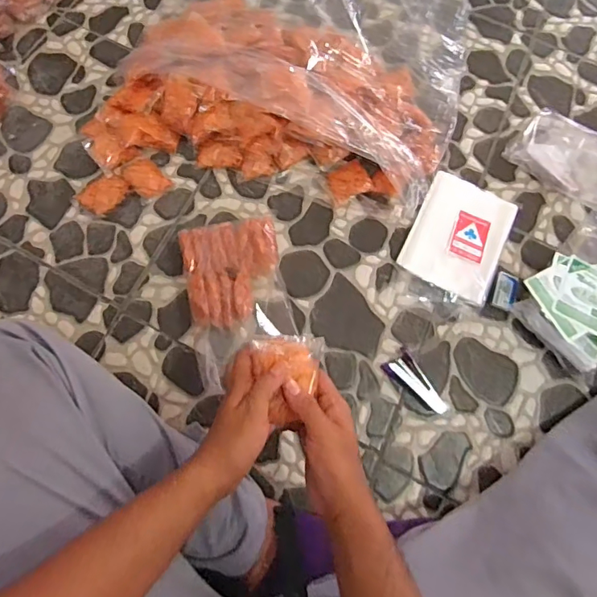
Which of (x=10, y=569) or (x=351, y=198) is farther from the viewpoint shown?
(x=351, y=198)

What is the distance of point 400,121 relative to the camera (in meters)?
0.755

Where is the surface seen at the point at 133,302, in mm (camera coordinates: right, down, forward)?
(-242, 1, 696)

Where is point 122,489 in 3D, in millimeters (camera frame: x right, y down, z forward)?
(-183, 188, 524)

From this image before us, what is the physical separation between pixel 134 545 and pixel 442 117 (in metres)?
0.701

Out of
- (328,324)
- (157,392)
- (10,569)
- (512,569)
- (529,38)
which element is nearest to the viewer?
(10,569)

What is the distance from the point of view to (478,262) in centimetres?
76.4

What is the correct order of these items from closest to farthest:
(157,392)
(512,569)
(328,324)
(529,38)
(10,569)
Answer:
1. (10,569)
2. (512,569)
3. (157,392)
4. (328,324)
5. (529,38)

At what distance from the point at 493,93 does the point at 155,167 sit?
616mm

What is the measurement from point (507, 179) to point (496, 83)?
0.196 metres

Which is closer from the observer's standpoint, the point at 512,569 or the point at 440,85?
the point at 512,569

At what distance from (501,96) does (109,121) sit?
2.258ft

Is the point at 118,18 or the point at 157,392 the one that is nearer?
the point at 157,392

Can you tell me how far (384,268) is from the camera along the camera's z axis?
2.495 ft

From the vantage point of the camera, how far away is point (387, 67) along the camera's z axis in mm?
826

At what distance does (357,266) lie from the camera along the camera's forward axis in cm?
75.6

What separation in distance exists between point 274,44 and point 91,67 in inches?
13.34

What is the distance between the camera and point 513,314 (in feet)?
2.509

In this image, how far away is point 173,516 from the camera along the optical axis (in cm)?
45.1

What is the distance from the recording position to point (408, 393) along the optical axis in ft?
2.379

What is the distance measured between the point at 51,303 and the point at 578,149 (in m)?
0.872

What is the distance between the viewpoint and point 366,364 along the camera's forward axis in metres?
0.729

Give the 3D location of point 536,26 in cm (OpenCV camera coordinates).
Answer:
(45.7, -53.0, 90.5)
